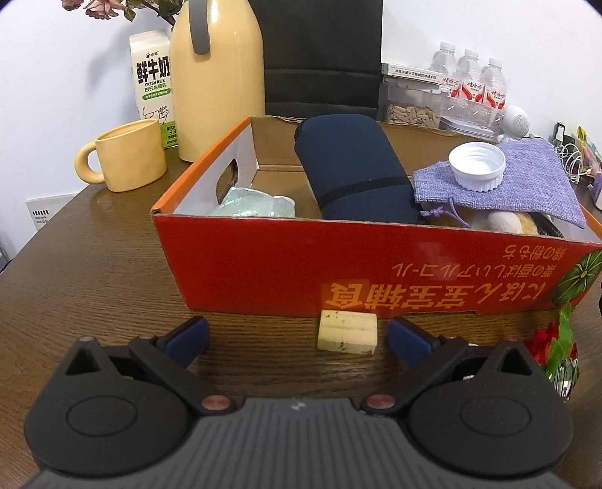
**How far apart, point to point, are the white cap at (476,166) and the purple woven pouch at (527,184)?
A) 1.7 in
B) 1.0 in**
A) 1.7 in

**Of the milk carton at (152,79) and the yellow mug at (128,156), which is a longer way from the camera?
A) the yellow mug
B) the milk carton**
B) the milk carton

**Please identify which of the rolled navy cloth at (350,169) and the red cardboard box at (286,263) is nearest the camera.
A) the rolled navy cloth
B) the red cardboard box**
B) the red cardboard box

**The small cream block at (347,332): how wide?
A) 5.0 in
B) 3.1 in
C) 1.2 in
D) 2.0 in**
C) 1.2 in

**What's the camera depth reading for the purple woven pouch at (527,184)?
A) 11.6 in
B) 5.5 in**
B) 5.5 in

**I need the actual distance from the red cardboard box at (286,263) to the tall yellow jug at (216,75), not the on-screen one.
A) 11.6 in
B) 27.5 in
C) 7.5 in
D) 17.9 in**
A) 11.6 in

